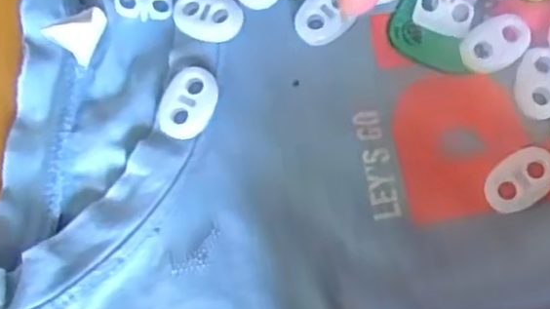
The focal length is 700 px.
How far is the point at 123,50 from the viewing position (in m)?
0.225

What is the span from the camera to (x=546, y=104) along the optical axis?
0.205 meters

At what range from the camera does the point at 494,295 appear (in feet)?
0.642

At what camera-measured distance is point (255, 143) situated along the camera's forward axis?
21.4cm

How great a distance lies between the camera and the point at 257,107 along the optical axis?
216 mm

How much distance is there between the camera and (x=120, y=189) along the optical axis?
0.708 ft

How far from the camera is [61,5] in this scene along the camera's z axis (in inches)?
9.10

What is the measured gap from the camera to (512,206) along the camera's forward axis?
7.81 inches

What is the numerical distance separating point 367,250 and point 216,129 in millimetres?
58

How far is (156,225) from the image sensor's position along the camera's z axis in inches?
8.29

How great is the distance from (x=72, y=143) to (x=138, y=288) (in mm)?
49

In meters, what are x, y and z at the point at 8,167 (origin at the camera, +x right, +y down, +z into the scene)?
(-0.082, 0.004, 0.219)

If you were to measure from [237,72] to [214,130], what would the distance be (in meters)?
0.020

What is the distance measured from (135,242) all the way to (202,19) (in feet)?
0.233

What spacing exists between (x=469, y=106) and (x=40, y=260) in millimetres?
134

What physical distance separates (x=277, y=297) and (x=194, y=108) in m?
0.062

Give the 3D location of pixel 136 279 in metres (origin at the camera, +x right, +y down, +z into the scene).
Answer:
(-0.041, 0.037, 0.209)

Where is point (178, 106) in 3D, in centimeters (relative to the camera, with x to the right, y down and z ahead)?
(-2.9, -1.4, 21.4)
